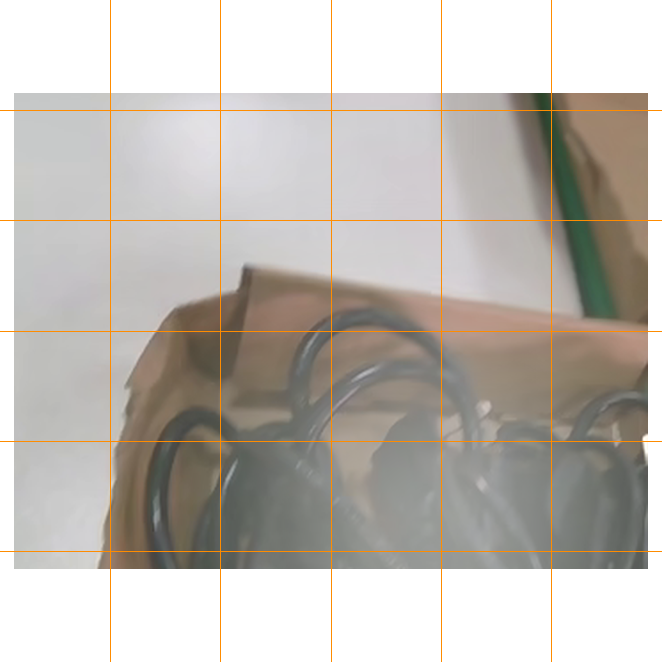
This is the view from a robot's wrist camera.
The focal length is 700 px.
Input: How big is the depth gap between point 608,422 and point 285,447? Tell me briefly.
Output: 5.7 cm.
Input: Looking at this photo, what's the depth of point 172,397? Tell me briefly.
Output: Point 172,397 sits about 24.7 cm away.
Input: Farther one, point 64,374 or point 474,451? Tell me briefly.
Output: Point 64,374, it's more distant.
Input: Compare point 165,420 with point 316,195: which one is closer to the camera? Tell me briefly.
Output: Point 165,420 is nearer.
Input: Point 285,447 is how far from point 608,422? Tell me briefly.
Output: My estimate is 14.3 cm.
